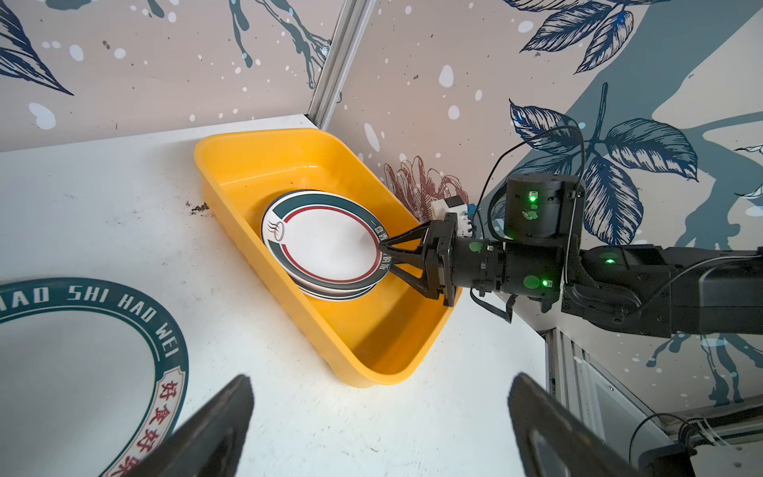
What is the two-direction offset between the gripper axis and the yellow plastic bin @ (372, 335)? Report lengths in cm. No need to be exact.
Left 1 cm and down 19 cm.
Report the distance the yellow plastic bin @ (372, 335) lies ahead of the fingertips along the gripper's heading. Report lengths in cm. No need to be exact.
20 cm.
